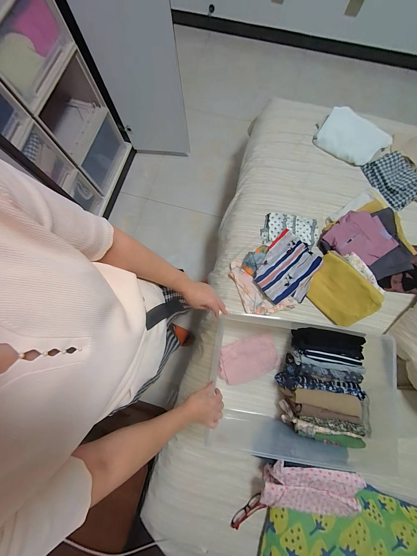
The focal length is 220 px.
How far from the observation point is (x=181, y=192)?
56.91 inches

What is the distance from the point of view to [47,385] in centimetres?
21.5

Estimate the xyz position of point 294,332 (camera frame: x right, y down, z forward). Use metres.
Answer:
(0.331, 0.208, 0.852)

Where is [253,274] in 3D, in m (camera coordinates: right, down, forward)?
(0.179, -0.016, 0.882)

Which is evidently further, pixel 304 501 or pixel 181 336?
pixel 181 336

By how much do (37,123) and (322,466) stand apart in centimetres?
156.6

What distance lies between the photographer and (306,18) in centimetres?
136.1

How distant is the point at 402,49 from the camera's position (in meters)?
1.379

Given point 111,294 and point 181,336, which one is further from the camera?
point 181,336

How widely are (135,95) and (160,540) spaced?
2.522 meters

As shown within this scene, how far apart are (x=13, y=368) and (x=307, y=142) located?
1201mm

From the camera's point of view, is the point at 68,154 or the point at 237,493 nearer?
the point at 237,493

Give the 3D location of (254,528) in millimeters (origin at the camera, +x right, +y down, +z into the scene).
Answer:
(147, 797, 706)

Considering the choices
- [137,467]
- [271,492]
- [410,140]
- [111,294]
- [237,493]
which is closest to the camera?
[111,294]

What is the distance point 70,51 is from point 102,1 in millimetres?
498

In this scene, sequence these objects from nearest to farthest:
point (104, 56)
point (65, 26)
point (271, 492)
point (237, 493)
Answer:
point (271, 492), point (237, 493), point (65, 26), point (104, 56)

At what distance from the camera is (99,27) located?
1.212m

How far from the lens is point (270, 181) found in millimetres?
970

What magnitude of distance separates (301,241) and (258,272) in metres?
0.218

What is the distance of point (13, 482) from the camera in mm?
186

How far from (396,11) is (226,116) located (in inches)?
40.94

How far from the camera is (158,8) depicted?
108.3 centimetres

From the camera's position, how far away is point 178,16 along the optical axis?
1.574 metres
